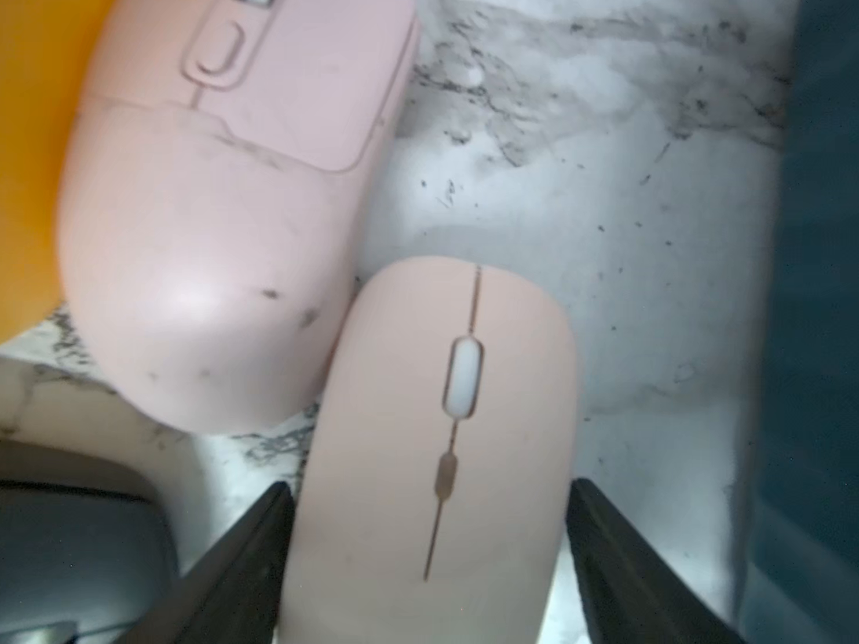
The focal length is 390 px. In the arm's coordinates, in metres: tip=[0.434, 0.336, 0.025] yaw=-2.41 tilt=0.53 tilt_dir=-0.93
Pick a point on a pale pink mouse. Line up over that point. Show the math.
Pale pink mouse: at (437, 430)
Spot straight below the gripper: (440, 510)
Error right in the image ≈ -0.002 m
Error up in the image ≈ 0.025 m
Image right, in the arm's axes = (cos(yaw), sin(yaw)) = (cos(-2.41), sin(-2.41)) = (-0.744, -0.668)
Image up, in the arm's axes = (-sin(yaw), cos(yaw)) = (0.668, -0.744)
Move = error right × image right + error up × image up = -0.002 × (-0.744, -0.668) + 0.025 × (0.668, -0.744) = (0.018, -0.017) m
New position = tip + move = (0.434, 0.336) + (0.018, -0.017) = (0.452, 0.319) m
Distance to move = √(0.018² + (-0.017)²) = 0.025 m
Lined up to begin with (within 0.02 m)? 0.025 ≥ 0.02, so no
